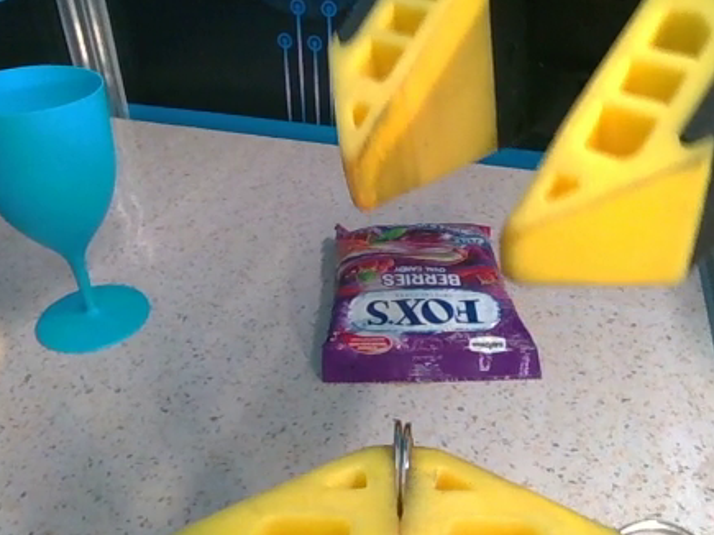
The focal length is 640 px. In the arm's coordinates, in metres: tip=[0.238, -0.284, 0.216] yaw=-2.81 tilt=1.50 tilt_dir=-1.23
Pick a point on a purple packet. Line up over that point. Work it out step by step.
Purple packet: at (422, 306)
Going straight down, the gripper lands: below the picture
Offset right in the picture ≈ 0.011 m
Offset up in the picture ≈ 0.280 m
Picture right, in the arm's axes = (cos(yaw), sin(yaw)) = (cos(-2.81), sin(-2.81)) = (-0.946, -0.326)
Picture up, in the arm's axes = (-sin(yaw), cos(yaw)) = (0.326, -0.946)
Move = offset right × picture right + offset up × picture up = 0.011 × (-0.946, -0.326) + 0.280 × (0.326, -0.946) = (0.081, -0.268) m
New position = tip + move = (0.238, -0.284) + (0.081, -0.268) = (0.319, -0.552) m
Distance to move = √(0.081² + (-0.268)²) = 0.280 m
Lined up before the move (within 0.02 m)? 0.280 ≥ 0.02, so no
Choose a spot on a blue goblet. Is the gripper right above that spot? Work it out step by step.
Blue goblet: at (28, 125)
Going straight down, the gripper lands: below the picture
Offset right in the picture ≈ -0.194 m
Offset up in the picture ≈ 0.245 m
Picture right, in the arm's axes = (cos(yaw), sin(yaw)) = (cos(-2.81), sin(-2.81)) = (-0.946, -0.326)
Picture up, in the arm's axes = (-sin(yaw), cos(yaw)) = (0.326, -0.946)
Move = offset right × picture right + offset up × picture up = -0.194 × (-0.946, -0.326) + 0.245 × (0.326, -0.946) = (0.263, -0.169) m
New position = tip + move = (0.238, -0.284) + (0.263, -0.169) = (0.501, -0.453) m
Distance to move = √(0.263² + (-0.169)²) = 0.313 m
Lined up (within 0.02 m)? 0.313 ≥ 0.02, so no
